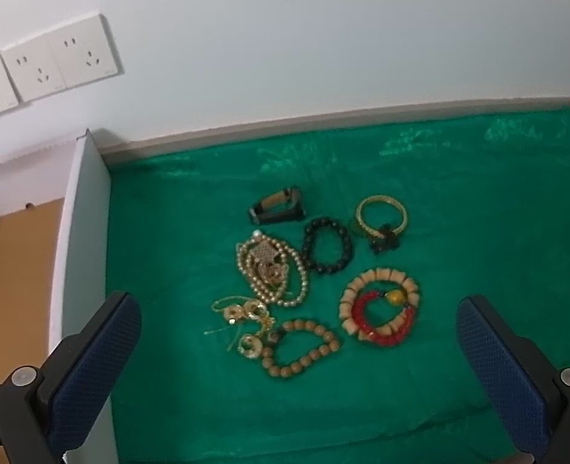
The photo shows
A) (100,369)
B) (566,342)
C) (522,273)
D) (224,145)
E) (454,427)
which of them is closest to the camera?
(100,369)

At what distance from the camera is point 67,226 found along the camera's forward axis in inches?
14.34

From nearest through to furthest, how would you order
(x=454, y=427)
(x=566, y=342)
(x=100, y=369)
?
(x=100, y=369) → (x=454, y=427) → (x=566, y=342)

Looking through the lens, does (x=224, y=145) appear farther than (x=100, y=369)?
Yes

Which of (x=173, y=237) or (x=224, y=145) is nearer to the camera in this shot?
(x=173, y=237)

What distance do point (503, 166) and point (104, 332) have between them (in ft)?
1.931

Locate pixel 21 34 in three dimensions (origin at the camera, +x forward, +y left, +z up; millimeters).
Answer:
(352, 354, 246)

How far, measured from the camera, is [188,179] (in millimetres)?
529

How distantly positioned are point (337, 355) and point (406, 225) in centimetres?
19.1

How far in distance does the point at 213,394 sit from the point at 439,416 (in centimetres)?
22.5

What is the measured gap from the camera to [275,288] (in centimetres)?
42.0

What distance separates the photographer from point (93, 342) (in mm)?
84

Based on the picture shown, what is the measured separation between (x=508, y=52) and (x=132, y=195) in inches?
25.11

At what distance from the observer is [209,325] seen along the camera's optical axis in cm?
39.9

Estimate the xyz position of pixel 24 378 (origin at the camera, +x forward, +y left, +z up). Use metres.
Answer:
(0.066, 0.060, -0.036)

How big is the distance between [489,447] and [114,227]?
20.88 inches

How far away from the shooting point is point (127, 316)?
103 millimetres

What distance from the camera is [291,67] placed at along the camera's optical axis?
1.552 feet

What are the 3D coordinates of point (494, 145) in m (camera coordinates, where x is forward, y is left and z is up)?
(0.532, -0.344, 0.133)

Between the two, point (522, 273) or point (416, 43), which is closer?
point (522, 273)

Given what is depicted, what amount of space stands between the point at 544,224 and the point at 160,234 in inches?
21.00

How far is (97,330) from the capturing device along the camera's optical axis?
0.286 feet

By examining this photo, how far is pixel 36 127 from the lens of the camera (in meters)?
0.468
